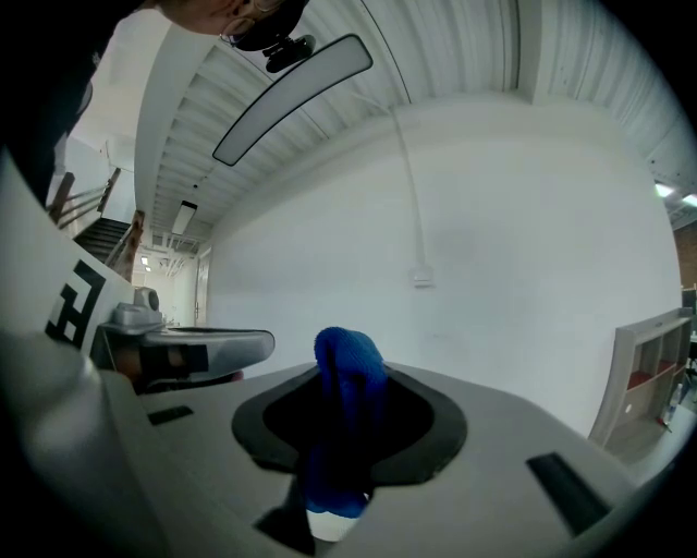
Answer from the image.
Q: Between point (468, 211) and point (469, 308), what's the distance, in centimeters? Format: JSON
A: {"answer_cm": 41.7}
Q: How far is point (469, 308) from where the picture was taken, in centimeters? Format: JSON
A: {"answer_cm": 57.2}
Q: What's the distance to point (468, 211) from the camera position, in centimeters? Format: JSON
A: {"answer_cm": 59.9}
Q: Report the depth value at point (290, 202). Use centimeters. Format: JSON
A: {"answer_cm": 121.4}
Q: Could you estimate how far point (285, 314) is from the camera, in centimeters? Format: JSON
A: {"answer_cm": 109.5}
